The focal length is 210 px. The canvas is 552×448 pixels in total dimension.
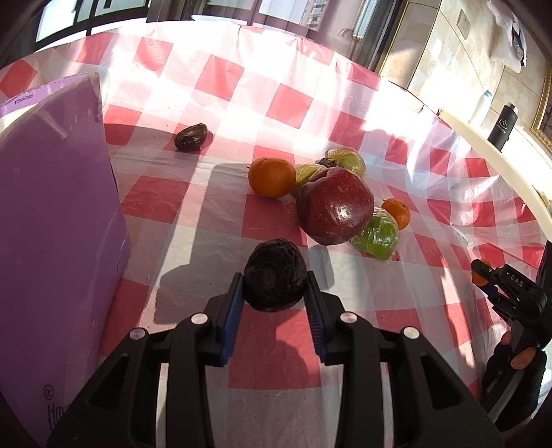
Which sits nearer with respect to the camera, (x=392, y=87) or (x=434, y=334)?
(x=434, y=334)

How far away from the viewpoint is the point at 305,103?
0.901ft

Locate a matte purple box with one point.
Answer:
[52,214]

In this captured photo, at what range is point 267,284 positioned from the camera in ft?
0.342

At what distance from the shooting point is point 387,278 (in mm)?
182

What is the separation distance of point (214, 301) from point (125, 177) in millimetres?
173

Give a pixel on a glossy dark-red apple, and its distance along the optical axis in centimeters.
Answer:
[335, 206], 15.2 centimeters

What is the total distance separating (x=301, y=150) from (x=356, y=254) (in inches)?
7.48

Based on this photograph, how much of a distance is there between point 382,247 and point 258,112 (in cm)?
24.0

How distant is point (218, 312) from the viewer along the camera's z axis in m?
0.083

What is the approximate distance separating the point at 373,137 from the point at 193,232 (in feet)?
1.053

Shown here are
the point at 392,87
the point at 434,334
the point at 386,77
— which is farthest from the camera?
the point at 386,77

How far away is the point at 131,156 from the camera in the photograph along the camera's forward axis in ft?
0.656

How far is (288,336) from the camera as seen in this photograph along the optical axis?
0.124 m

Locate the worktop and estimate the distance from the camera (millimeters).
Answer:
(214, 86), 238 millimeters

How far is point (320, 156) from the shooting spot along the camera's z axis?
0.318 m

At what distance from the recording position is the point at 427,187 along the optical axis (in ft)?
1.131

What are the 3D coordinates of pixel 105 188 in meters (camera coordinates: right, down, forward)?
(-0.086, -0.019, 0.081)

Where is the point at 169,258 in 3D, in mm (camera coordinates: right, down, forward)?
(-75, 23, 137)

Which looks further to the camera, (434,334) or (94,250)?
(434,334)
